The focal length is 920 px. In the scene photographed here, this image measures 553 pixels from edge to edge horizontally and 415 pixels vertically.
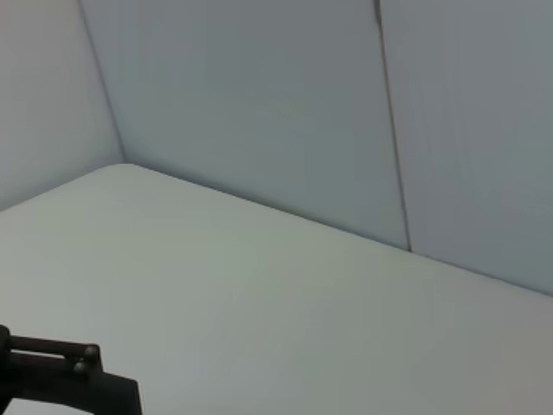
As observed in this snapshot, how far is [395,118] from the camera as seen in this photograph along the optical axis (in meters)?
0.605

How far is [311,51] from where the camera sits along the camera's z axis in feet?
2.096

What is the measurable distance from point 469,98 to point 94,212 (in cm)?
39.8

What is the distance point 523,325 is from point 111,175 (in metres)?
0.488

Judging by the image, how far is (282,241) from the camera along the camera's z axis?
0.701 metres

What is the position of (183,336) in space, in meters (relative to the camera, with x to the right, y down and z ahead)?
(-0.061, 0.084, 0.599)

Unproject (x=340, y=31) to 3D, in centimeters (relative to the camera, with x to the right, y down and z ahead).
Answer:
(4.1, -11.3, 60.9)

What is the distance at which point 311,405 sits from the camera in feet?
1.662

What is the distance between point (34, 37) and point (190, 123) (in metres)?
0.178

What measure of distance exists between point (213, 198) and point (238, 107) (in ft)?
0.328

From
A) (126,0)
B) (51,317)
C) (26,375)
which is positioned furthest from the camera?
(126,0)

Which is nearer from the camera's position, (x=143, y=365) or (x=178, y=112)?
(x=143, y=365)

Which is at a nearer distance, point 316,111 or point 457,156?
point 457,156

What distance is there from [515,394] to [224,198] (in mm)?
372

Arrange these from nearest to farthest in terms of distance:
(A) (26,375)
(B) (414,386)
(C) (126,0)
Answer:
(A) (26,375), (B) (414,386), (C) (126,0)

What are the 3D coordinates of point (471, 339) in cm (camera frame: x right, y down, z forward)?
(11.1, 7.6, 53.9)

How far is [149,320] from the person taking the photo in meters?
0.626

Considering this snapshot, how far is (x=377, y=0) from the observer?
0.572 m

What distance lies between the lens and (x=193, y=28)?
0.741 meters

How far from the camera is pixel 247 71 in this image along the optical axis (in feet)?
2.325

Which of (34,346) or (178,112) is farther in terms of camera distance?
(178,112)

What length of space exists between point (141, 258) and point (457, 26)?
0.312m

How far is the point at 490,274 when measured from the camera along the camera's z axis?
23.49 inches
